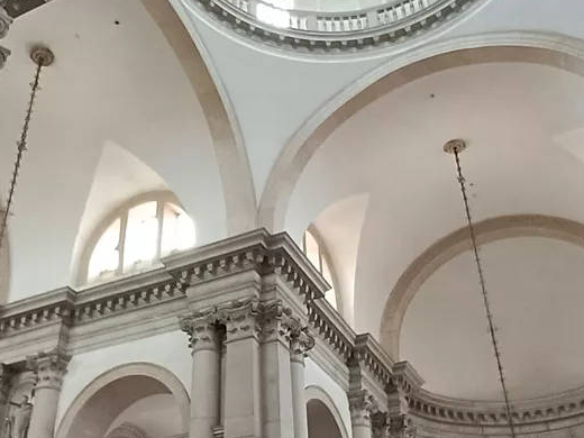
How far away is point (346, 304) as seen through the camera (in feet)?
54.8

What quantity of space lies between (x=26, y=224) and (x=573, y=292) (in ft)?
42.9

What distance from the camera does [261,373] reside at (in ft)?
37.7

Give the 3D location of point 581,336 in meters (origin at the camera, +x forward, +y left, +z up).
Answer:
(19.41, -7.11, -2.91)

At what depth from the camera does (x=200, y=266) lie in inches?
489

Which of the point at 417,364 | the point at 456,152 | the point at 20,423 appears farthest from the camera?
the point at 417,364

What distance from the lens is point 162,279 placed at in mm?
12991

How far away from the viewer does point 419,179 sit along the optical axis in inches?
661

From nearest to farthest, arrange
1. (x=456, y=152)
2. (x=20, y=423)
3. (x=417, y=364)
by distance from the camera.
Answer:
(x=20, y=423) → (x=456, y=152) → (x=417, y=364)

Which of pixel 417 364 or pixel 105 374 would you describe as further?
pixel 417 364

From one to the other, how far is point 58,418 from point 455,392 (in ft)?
35.9

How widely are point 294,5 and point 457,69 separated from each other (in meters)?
4.50

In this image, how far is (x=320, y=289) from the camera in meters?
13.3

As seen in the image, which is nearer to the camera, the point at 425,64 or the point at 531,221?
the point at 425,64

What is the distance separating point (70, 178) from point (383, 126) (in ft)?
20.2

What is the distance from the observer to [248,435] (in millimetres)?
10728

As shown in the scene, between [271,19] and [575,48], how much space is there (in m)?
6.13

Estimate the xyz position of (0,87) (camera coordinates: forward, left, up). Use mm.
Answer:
(13267, 5121, 2315)

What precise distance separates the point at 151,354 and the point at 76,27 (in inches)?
217

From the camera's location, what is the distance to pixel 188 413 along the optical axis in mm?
12061

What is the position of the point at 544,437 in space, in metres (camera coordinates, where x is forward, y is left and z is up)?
(19.13, -6.14, -5.35)

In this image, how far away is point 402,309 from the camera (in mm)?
18916

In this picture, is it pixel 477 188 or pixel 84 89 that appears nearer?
pixel 84 89
